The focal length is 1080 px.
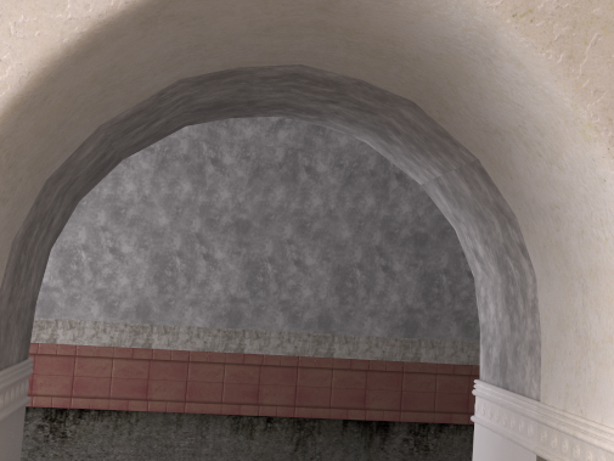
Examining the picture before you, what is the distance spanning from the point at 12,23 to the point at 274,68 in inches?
78.6

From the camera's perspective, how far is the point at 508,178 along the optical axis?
5.25 metres

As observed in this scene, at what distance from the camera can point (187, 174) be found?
461 inches

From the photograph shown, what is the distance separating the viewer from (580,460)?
15.8 feet

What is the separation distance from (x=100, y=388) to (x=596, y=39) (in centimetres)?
918

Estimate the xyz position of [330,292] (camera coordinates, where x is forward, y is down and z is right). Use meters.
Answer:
(12.27, 0.70, 0.27)

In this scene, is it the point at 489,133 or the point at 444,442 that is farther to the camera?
the point at 444,442

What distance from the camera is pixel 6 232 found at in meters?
5.05

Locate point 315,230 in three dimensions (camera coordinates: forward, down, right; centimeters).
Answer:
(1208, 0, 10)

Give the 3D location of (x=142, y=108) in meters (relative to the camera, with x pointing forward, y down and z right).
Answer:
(5.59, -0.62, -0.83)

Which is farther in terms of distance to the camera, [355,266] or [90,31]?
[355,266]

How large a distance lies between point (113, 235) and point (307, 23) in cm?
774

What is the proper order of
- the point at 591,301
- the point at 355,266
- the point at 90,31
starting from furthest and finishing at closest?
the point at 355,266, the point at 591,301, the point at 90,31

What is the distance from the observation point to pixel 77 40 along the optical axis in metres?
3.75

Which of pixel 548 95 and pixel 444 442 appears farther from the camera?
pixel 444 442

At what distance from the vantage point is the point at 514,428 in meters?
5.87

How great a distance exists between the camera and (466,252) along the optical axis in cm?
683

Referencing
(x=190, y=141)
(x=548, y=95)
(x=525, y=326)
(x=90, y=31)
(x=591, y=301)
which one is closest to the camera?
(x=90, y=31)

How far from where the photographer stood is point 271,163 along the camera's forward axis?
459 inches

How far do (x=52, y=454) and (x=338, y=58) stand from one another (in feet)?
26.8

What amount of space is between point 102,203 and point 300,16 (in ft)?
25.4

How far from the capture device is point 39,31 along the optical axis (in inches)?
147

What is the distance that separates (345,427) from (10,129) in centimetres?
890
